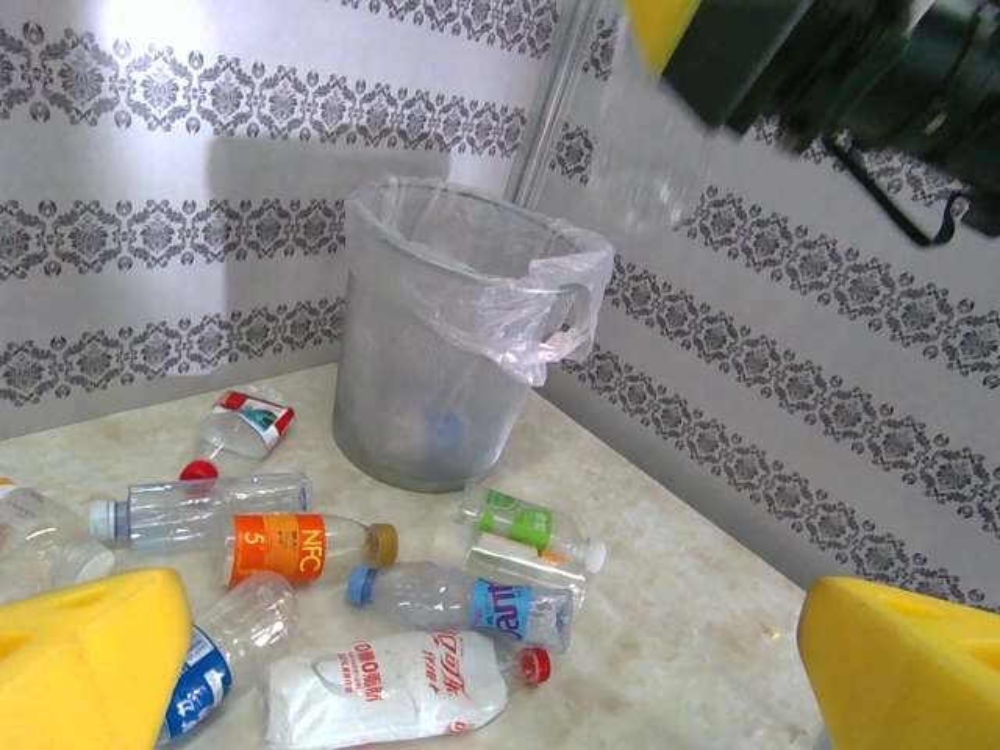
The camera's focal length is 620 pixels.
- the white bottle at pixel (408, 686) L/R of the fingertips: left
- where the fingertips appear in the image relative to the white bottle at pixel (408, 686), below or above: above
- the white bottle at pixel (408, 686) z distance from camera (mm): 455
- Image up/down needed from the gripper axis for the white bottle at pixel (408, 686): down
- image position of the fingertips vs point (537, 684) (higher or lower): higher
